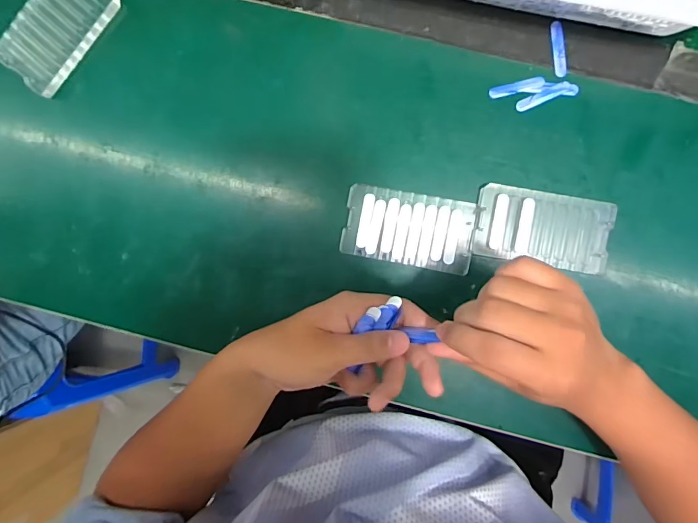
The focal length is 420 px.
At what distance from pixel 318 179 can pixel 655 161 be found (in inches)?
12.52

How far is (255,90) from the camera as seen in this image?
418 mm

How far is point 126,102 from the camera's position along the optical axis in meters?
0.438

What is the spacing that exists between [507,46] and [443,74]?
0.218ft

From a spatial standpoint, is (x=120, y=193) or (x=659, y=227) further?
(x=120, y=193)

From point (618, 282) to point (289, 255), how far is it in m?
0.314

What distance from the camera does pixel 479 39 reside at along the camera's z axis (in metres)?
0.394

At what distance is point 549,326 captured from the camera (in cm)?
24.7

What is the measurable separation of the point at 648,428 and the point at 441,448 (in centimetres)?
18.8

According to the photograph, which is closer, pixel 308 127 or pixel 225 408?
pixel 225 408

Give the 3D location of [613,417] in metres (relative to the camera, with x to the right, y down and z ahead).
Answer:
(0.186, 0.110, 0.290)

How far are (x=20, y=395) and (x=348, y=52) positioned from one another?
753 mm

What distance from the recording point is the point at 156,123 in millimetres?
433

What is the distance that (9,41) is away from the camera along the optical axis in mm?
431

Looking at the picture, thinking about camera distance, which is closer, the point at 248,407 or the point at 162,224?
the point at 248,407

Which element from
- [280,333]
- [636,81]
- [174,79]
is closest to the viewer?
[280,333]

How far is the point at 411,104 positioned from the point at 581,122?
0.527 feet

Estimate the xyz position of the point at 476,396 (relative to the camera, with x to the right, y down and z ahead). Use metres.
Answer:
(0.127, 0.134, 0.414)

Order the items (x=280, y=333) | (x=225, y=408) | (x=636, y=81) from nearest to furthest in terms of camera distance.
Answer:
(x=280, y=333)
(x=225, y=408)
(x=636, y=81)

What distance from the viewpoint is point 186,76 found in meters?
0.429

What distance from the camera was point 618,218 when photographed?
0.393 meters

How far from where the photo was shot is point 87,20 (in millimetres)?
427

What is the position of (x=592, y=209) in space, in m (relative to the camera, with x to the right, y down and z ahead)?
(0.227, -0.048, 0.384)
